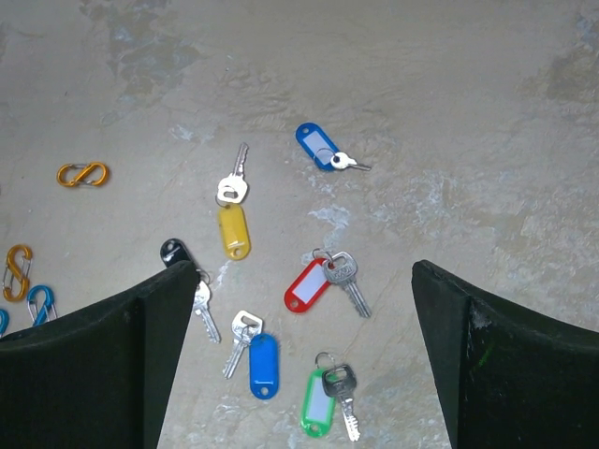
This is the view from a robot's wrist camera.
With respect to the fingers, the yellow-tag key near column 231, row 217 is located on the left.
In the pointing direction, the distance still to close between the jaws and the yellow-tag key near column 231, row 217 is 11.9 cm.
For the fingertips to be even with the blue-tag key near column 263, row 346, the arm must advance 2.5 cm.
Measured sideways from the fingers, the position of the red-tagged key near column 311, row 284 is 0.5 cm right.
